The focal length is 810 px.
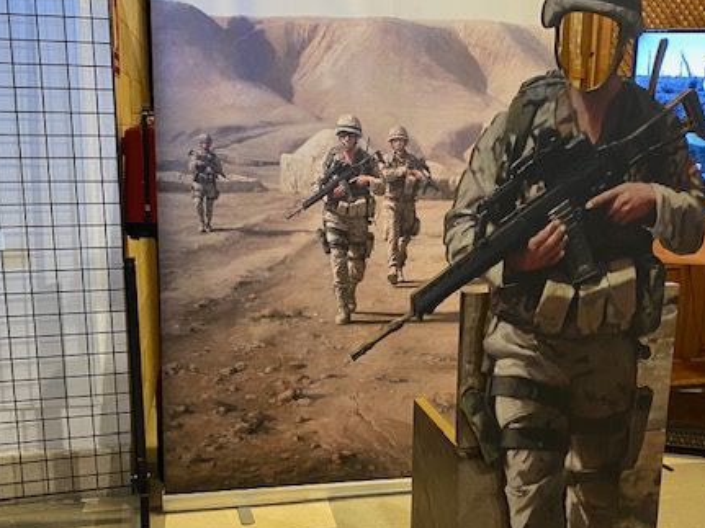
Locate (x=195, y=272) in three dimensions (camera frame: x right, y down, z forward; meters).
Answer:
(-0.51, 0.03, 2.67)

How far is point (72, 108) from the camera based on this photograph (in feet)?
8.78

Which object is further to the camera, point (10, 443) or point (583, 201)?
point (10, 443)

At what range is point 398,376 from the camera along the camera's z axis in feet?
9.46

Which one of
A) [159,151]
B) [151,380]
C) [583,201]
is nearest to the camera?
[583,201]

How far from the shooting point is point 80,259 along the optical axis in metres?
2.75

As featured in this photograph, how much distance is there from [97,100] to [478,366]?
5.36ft

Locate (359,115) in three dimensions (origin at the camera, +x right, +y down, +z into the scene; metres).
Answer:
(0.02, -0.50, 2.73)

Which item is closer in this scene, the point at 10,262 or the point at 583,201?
the point at 583,201

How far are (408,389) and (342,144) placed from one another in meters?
0.90

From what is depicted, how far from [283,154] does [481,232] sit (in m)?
1.07

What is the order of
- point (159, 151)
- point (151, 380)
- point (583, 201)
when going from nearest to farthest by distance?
point (583, 201)
point (159, 151)
point (151, 380)

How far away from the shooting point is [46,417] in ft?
9.25

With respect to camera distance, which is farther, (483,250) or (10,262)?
(10,262)

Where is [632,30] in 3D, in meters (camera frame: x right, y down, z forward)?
(0.60, -0.50, 1.75)

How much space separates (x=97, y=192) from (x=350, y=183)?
84 centimetres

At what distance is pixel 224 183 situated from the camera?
2.64 meters

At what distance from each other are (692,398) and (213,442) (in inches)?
90.7

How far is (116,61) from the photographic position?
2758 millimetres

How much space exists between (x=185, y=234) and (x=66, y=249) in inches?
16.9

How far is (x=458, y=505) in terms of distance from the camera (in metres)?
1.77

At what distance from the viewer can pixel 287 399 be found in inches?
110

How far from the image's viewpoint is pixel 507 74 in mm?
2821
